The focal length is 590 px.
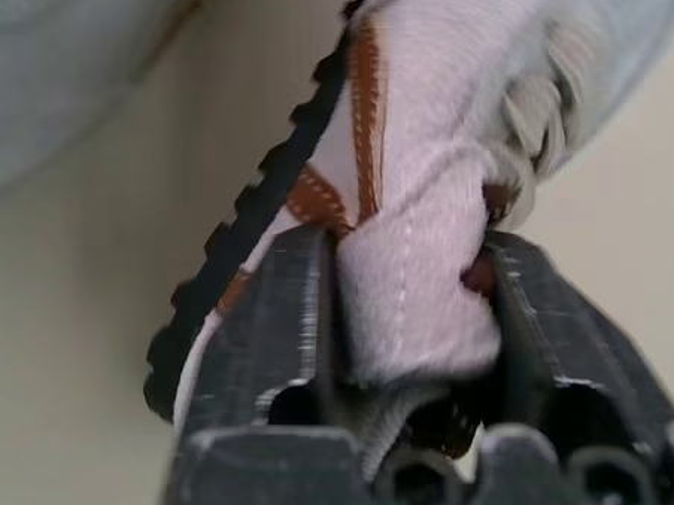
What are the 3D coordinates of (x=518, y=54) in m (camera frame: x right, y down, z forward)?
(0.028, -0.031, 0.088)

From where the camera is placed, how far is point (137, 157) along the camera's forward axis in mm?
126

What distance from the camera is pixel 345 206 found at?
85mm

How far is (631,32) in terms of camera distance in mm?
101

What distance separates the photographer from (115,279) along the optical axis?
4.89 inches

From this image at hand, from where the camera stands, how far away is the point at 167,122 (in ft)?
0.428

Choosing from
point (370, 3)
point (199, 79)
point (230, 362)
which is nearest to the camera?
point (230, 362)

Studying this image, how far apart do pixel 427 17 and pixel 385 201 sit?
1.23 inches

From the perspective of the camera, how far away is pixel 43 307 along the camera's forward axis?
0.384 feet

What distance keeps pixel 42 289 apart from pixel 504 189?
0.090 metres

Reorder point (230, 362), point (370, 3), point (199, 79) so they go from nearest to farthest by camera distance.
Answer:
point (230, 362), point (370, 3), point (199, 79)

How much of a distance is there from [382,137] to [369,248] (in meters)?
0.017

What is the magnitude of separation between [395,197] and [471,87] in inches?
0.83

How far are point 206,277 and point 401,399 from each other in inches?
1.72

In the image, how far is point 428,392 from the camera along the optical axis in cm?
7.5

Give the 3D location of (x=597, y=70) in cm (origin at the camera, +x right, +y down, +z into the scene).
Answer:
(4.4, -3.1, 9.6)

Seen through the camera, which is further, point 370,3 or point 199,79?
point 199,79

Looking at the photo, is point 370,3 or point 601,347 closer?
point 601,347

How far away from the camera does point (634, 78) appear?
0.354ft

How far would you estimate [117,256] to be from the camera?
0.408 feet

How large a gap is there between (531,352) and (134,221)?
0.091 meters

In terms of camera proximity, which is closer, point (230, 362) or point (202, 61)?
point (230, 362)

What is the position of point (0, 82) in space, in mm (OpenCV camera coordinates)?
(-60, -30, 104)
